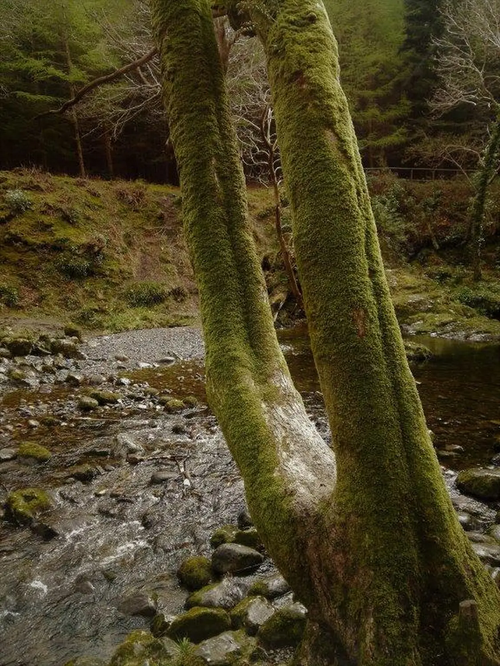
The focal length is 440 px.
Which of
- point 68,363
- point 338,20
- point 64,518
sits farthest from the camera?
point 338,20

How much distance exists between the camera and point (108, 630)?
295cm

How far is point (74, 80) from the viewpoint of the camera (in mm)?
20297

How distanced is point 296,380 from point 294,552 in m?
7.53

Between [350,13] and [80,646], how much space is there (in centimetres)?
3440

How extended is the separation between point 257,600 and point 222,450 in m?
3.10

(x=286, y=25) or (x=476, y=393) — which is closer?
(x=286, y=25)

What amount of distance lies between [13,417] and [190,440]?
294cm

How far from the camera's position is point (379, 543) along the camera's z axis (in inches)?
72.4

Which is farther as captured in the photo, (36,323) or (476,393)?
(36,323)

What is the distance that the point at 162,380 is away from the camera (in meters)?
9.55

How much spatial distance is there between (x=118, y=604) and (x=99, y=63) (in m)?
24.2

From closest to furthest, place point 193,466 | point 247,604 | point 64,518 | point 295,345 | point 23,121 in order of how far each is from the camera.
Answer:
point 247,604
point 64,518
point 193,466
point 295,345
point 23,121

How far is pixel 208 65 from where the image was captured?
8.48 feet

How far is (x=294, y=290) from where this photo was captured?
9.16 meters

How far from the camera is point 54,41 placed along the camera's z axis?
71.2 feet

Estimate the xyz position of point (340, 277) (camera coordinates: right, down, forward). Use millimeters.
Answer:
(397, -246, 1952)

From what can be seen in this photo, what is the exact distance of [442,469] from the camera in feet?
17.4

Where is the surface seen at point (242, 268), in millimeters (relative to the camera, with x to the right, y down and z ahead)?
(-46, -395, 2705)

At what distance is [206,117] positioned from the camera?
8.50ft

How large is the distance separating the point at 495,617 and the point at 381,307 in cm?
141

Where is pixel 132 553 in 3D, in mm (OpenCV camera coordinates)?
(-1017, 1909, 3828)

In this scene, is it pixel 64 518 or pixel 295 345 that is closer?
pixel 64 518
